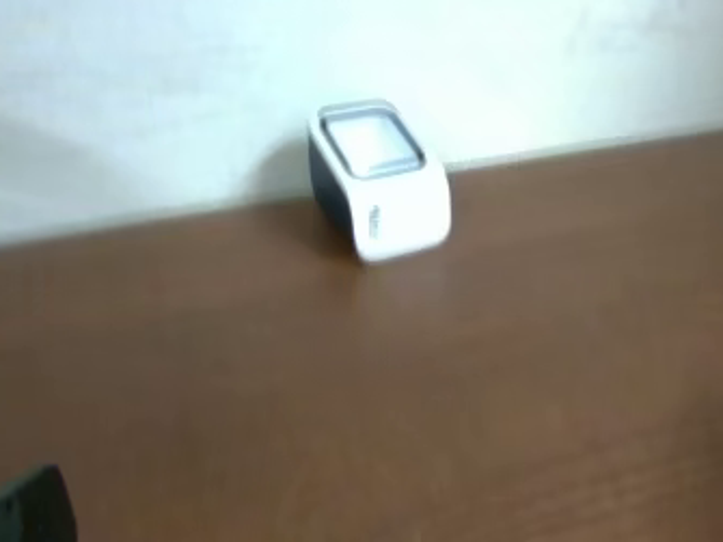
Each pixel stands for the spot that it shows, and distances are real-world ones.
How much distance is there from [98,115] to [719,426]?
0.517m

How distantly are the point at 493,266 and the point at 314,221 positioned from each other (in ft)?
0.560

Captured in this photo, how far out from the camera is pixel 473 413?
17.02 inches

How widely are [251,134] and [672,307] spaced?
388 mm

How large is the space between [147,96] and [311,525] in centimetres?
38.7

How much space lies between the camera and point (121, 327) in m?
0.514

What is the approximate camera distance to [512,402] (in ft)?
1.446

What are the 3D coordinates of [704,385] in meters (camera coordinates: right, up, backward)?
(0.227, -0.076, -0.448)

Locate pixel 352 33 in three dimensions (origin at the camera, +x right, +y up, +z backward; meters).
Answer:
(-0.007, 0.213, -0.624)

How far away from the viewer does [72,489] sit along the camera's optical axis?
1.285 ft

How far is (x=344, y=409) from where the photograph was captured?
1.440 ft

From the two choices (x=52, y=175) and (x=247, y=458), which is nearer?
(x=247, y=458)

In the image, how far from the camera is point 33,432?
16.85 inches

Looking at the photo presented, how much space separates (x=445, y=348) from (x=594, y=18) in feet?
1.387

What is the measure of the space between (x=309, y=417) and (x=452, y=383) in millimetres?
95

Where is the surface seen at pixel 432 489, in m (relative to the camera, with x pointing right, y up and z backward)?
(0.040, -0.119, -0.385)

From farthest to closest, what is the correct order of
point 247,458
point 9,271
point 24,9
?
point 9,271 > point 24,9 > point 247,458

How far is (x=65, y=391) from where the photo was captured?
45.8 cm

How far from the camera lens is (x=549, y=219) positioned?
644 mm

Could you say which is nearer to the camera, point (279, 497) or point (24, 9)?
point (279, 497)

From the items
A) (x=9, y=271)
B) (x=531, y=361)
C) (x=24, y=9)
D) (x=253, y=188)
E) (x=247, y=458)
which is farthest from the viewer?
(x=253, y=188)

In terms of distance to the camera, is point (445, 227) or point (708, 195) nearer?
point (445, 227)

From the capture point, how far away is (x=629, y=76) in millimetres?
752
